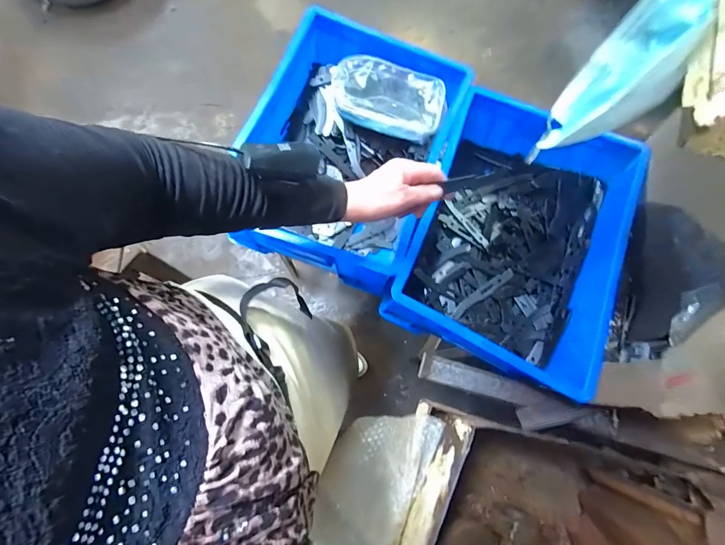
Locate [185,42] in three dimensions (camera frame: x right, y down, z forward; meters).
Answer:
(-0.764, -0.990, 1.575)

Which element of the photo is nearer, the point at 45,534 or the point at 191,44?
the point at 45,534

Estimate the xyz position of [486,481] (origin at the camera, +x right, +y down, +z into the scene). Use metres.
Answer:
(0.186, 0.313, 0.548)

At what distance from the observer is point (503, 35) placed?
1.681 metres

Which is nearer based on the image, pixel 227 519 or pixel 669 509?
pixel 227 519

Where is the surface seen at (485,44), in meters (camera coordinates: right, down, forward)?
(0.580, -1.071, 1.722)

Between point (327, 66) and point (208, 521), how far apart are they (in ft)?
2.285

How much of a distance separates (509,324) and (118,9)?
6.560 ft

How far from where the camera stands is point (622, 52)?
1.166 feet

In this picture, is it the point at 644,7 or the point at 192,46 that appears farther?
the point at 192,46

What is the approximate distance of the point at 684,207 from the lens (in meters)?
0.479

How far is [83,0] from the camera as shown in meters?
1.502

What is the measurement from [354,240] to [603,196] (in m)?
0.435

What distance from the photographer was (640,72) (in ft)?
1.013

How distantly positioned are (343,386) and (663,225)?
535 millimetres

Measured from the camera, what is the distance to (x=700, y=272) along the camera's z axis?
0.437 meters

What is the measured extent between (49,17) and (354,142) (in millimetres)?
1750

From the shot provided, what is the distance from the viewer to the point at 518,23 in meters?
1.648

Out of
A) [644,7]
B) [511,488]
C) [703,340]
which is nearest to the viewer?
[644,7]

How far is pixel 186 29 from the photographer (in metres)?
1.570

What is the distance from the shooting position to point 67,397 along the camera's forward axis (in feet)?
0.446

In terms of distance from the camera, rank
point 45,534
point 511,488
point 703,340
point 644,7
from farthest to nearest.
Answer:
point 511,488, point 703,340, point 644,7, point 45,534

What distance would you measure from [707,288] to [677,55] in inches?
10.73
